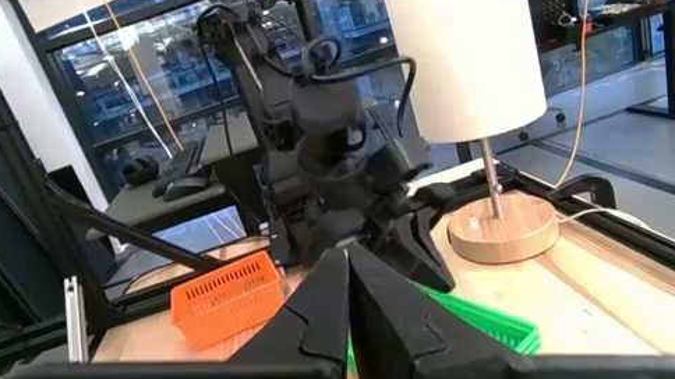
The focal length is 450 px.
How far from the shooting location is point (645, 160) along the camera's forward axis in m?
2.722

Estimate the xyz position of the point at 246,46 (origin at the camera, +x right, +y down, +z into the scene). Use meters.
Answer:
(-0.114, -0.177, 0.552)

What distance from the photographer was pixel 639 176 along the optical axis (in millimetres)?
2586

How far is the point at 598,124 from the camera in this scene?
3.472 m

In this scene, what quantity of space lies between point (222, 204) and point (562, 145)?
9.564 feet

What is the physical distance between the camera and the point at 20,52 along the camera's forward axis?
3112 millimetres

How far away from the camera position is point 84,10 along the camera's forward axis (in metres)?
3.202

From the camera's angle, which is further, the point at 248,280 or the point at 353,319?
the point at 248,280

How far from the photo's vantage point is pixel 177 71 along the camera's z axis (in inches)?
136.49

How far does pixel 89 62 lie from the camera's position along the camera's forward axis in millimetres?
3330

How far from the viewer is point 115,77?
3.392 metres

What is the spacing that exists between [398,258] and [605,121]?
3678 mm

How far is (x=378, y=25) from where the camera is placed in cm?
354.2

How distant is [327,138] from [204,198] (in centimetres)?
75.6

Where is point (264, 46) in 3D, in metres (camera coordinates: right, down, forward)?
(-0.090, -0.175, 0.547)

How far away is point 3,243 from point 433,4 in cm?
303.7

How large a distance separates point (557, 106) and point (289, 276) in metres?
3.622

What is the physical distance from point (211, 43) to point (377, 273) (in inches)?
22.98

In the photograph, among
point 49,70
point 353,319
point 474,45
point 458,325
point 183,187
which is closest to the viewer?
point 458,325

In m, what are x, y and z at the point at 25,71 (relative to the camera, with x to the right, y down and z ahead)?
(-2.299, -0.869, 3.150)

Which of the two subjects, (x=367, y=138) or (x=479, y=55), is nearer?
(x=367, y=138)

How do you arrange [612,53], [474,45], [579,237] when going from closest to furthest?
[474,45] < [579,237] < [612,53]

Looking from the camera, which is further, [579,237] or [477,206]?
[477,206]
